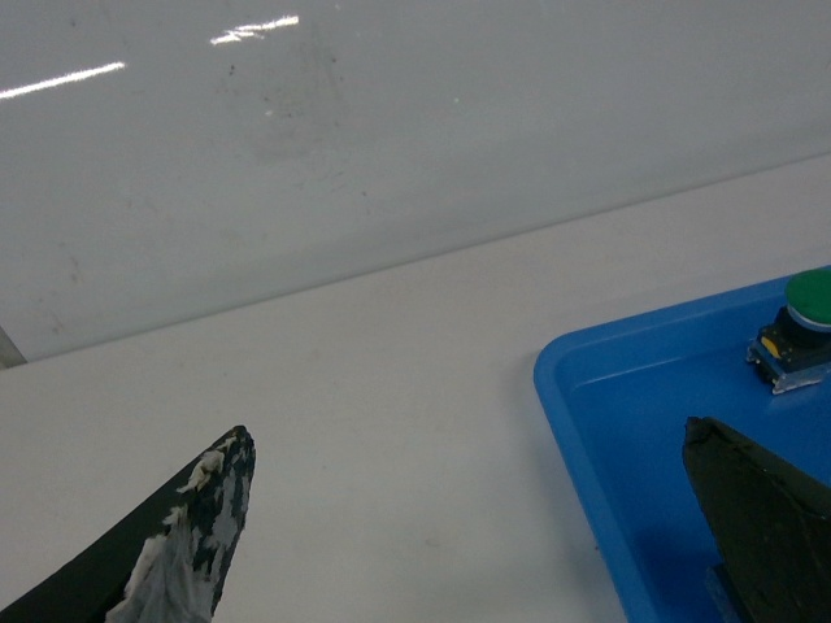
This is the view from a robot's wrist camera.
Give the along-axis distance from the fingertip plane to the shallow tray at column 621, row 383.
~0.203 m
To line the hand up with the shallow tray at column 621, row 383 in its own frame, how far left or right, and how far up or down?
right by 0.121 m / down by 0.140 m
